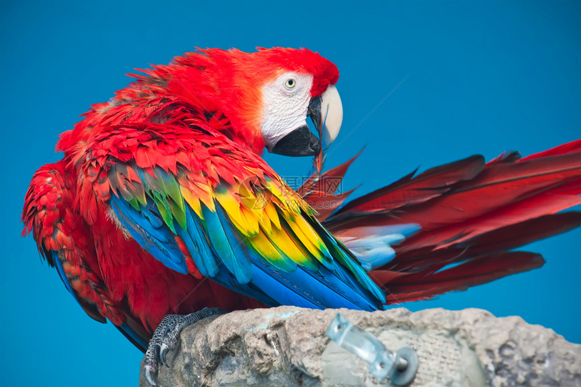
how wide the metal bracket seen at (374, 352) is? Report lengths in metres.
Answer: 0.027 metres
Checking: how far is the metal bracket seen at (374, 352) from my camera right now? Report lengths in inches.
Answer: 22.3 inches
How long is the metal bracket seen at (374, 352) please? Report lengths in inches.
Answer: 3.3 inches
